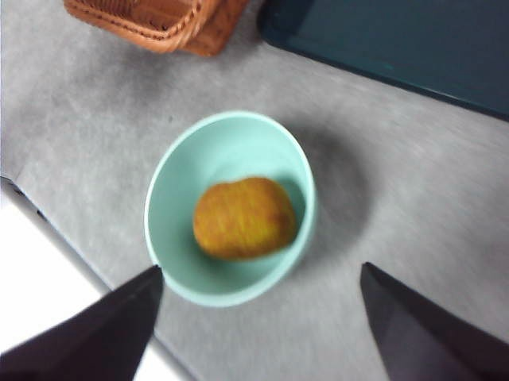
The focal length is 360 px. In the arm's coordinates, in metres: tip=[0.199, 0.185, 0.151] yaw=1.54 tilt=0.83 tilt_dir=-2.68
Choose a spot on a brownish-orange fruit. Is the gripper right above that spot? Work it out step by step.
Brownish-orange fruit: at (244, 217)
Spot straight below the gripper: (352, 294)
Gap right in the picture ~ -0.051 m
Gap up in the picture ~ 0.045 m
Picture right, in the arm's axes = (cos(yaw), sin(yaw)) = (cos(1.54), sin(1.54)) = (0.031, 1.000)
Picture up, in the arm's axes = (-sin(yaw), cos(yaw)) = (-1.000, 0.031)
Move = gap right * picture right + gap up * picture up = -0.051 * (0.031, 1.000) + 0.045 * (-1.000, 0.031) = (-0.047, -0.050) m
Target = tip + move = (0.199, 0.185) + (-0.047, -0.050) = (0.152, 0.135) m
Distance to move = sqrt((-0.047)**2 + (-0.050)**2) = 0.069 m
Lined up (within 0.02 m)? 0.069 >= 0.02, so no
